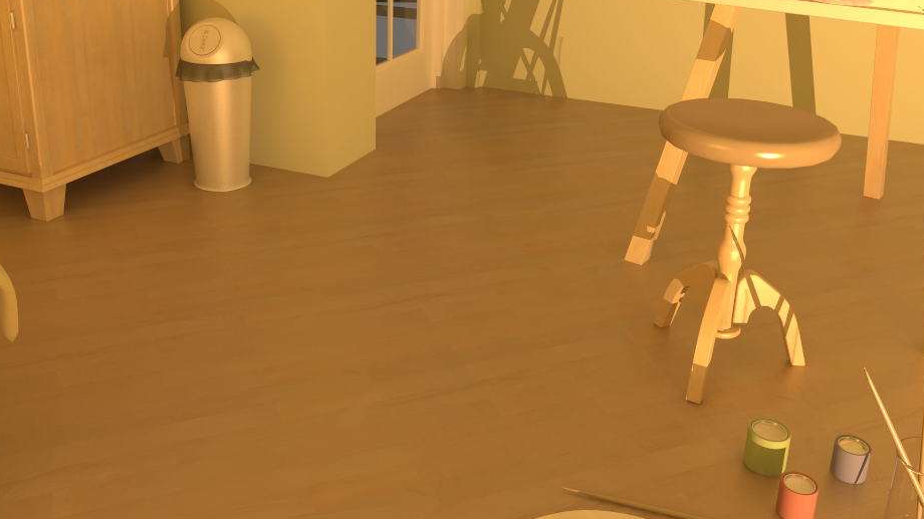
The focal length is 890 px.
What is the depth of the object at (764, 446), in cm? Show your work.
Opposite edges: (767, 418), (767, 475)
Actual size: about 10.2 cm
Size in the image = 475 - 418 = 57 px
Depth = focal length * actual size / size in the image = 890 * 10.2 / 57 = 159.3 cm
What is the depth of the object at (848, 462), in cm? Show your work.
Opposite edges: (850, 435), (850, 483)
Actual size: about 8.6 cm
Size in the image = 483 - 435 = 48 px
Depth = focal length * actual size / size in the image = 890 * 8.6 / 48 = 159.5 cm
